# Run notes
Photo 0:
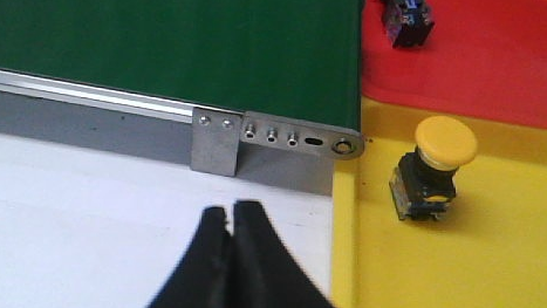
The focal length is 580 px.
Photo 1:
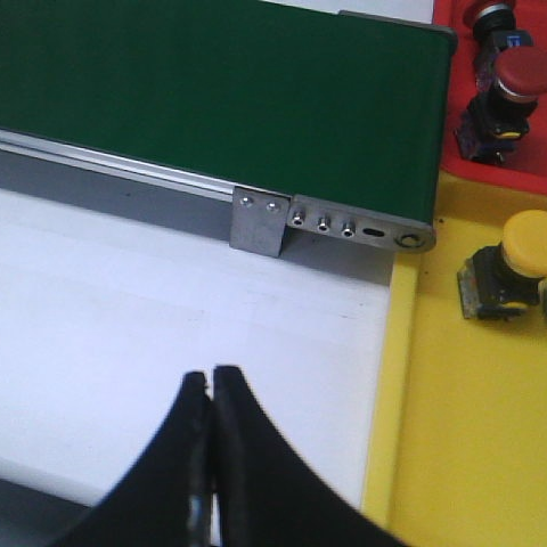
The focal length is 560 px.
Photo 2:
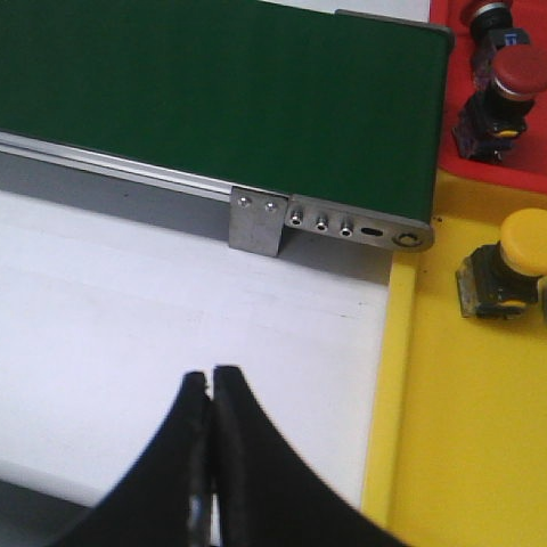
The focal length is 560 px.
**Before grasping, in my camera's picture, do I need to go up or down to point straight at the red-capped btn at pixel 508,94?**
up

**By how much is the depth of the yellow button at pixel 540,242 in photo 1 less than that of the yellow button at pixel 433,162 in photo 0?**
6.8 cm

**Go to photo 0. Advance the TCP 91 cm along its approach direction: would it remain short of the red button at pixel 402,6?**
no

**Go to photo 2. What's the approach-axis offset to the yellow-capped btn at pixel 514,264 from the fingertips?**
roughly 17.5 cm

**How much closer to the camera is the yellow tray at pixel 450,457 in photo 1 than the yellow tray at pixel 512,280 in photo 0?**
6.6 cm

